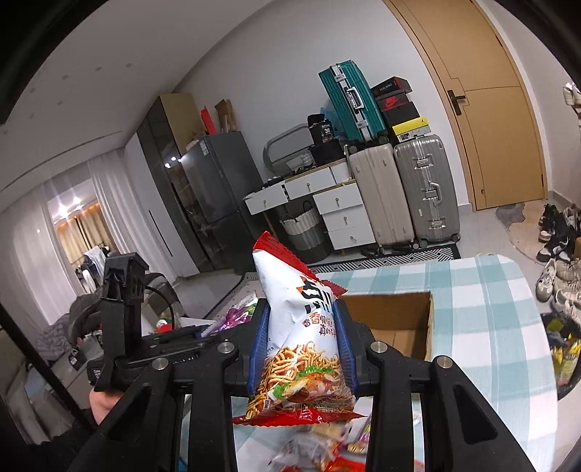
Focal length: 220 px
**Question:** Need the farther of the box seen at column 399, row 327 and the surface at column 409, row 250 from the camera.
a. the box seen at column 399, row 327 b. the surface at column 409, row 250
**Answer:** b.

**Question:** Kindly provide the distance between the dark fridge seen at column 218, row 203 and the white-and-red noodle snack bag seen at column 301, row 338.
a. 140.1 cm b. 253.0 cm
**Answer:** b.

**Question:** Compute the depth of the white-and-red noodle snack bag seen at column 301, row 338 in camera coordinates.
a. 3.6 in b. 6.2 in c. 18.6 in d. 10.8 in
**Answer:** a.

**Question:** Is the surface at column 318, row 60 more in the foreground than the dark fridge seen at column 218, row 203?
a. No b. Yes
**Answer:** b.

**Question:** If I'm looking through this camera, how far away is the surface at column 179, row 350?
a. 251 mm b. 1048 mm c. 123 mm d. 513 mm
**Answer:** c.

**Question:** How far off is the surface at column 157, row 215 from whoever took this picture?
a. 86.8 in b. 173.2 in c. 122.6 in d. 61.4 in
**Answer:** c.

